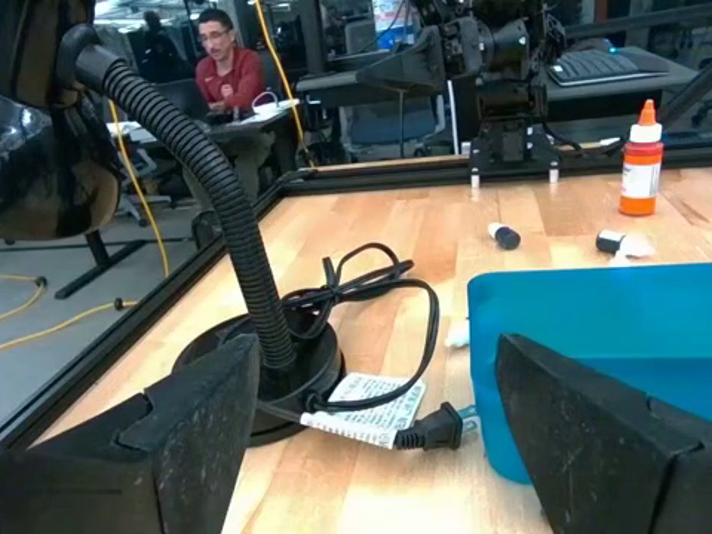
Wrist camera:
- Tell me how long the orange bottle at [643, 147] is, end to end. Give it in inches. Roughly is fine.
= 5
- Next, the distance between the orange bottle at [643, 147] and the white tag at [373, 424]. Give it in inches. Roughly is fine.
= 17
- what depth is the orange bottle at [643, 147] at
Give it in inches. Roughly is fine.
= 20
